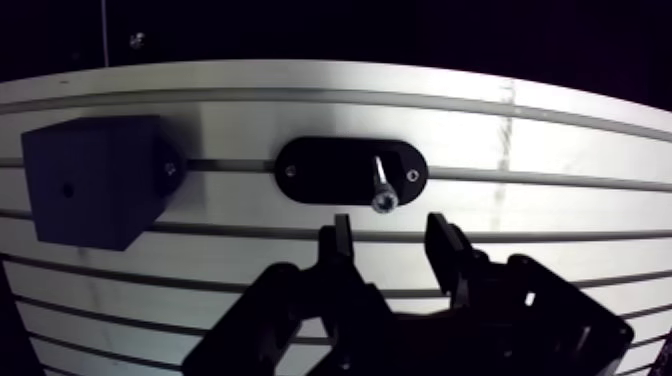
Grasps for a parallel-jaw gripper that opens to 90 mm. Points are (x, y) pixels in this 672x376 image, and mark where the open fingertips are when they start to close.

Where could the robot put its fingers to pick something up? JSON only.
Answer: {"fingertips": [[356, 225], [362, 132]]}

